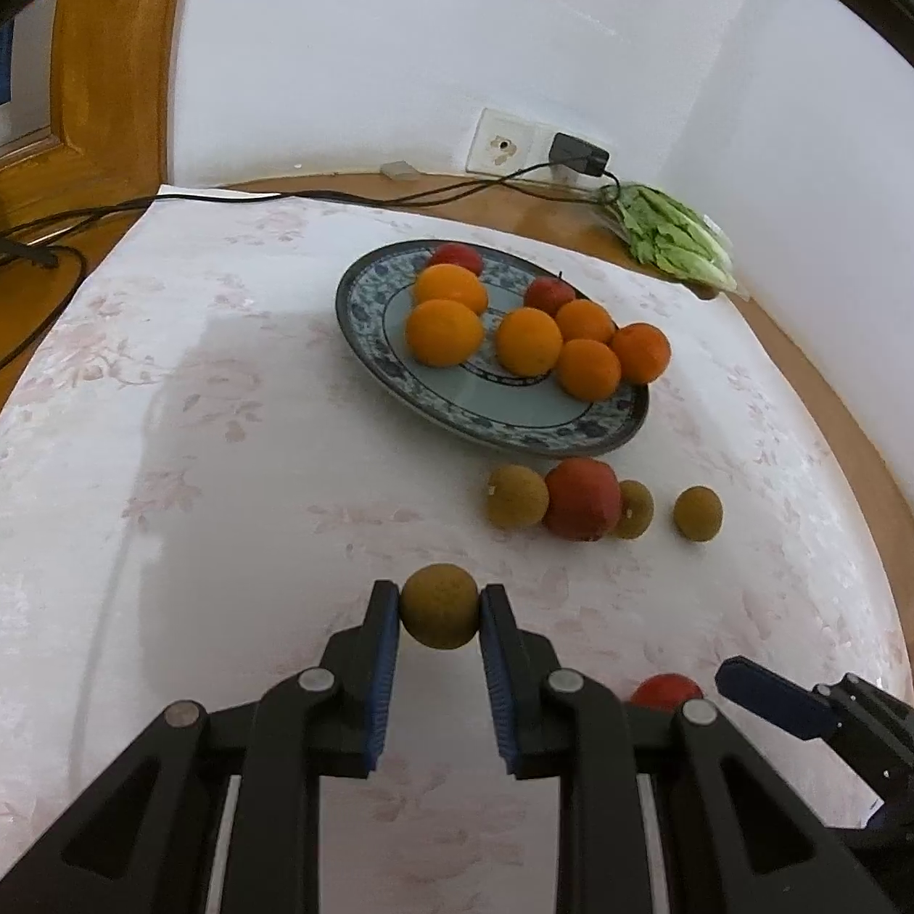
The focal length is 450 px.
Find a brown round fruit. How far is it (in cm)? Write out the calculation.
Position in the image: (438, 595)
Edge pixels: (438, 564), (440, 648)
Span in the image = √((440 − 438)² + (648 − 564)²) = 84 px
Real span ≈ 2.3 cm
Distance = focal length × real span ÷ span in the image = 450 × 2.3 ÷ 84 = 12.3 cm
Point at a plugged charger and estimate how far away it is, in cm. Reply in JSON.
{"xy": [575, 154], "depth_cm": 41.8}
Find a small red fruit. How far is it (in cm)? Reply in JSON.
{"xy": [462, 255], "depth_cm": 22.7}
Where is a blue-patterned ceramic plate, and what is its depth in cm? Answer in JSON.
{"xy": [482, 402], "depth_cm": 20.2}
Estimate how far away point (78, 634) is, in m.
0.105
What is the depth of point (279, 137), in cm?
30.0
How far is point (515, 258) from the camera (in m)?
0.271
